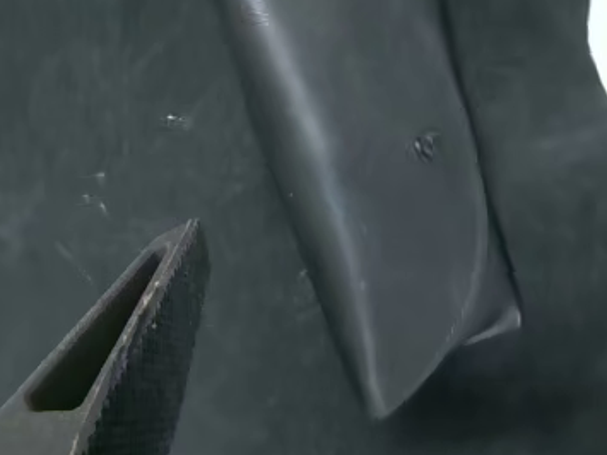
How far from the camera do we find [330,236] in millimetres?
172

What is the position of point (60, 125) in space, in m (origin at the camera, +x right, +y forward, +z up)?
(-0.084, 0.206, 0.035)

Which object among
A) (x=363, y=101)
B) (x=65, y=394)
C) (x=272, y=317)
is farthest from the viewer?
(x=272, y=317)

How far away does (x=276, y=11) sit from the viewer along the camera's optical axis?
0.16 meters

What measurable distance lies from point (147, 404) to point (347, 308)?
0.10m

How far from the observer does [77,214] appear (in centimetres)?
21.2

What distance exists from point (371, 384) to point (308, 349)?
1.61 inches

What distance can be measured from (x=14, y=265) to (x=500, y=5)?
199 mm

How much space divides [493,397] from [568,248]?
68mm

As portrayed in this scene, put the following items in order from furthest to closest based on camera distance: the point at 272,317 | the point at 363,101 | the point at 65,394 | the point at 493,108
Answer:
the point at 272,317
the point at 493,108
the point at 363,101
the point at 65,394

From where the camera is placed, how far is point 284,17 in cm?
16.1

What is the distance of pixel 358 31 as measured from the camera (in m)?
0.17

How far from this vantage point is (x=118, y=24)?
197 mm

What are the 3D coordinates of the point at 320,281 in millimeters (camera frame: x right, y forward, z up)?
(7, 198, -19)

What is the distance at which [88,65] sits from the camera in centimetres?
20.1

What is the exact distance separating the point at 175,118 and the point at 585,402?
0.20 m

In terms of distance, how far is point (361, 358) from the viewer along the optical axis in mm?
182

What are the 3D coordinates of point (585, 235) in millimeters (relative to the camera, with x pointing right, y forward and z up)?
(109, 201, -3)

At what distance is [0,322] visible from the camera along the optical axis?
224mm

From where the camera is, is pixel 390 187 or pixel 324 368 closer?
pixel 390 187

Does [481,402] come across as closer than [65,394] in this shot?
No

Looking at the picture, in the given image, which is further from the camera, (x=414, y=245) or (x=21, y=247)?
(x=21, y=247)

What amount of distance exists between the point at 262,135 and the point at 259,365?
8.9cm
